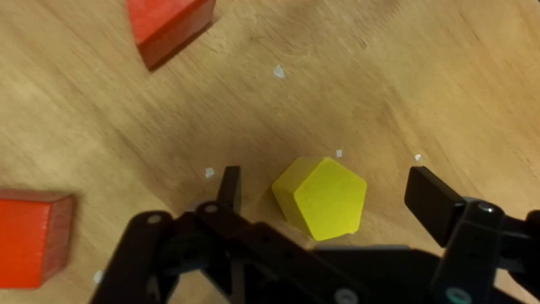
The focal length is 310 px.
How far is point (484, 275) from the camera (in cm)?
7.5
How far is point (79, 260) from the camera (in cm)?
17.1
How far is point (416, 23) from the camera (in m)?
0.225
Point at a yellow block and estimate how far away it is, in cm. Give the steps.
Location: (329, 198)
Edges: (299, 229), (343, 166)
Apparent span = √((343 − 299)² + (229 − 166)²) = 77 px
True span ≈ 4.3 cm
Depth = focal length × true span ÷ apparent span = 310 × 4.3 ÷ 77 = 17.3 cm
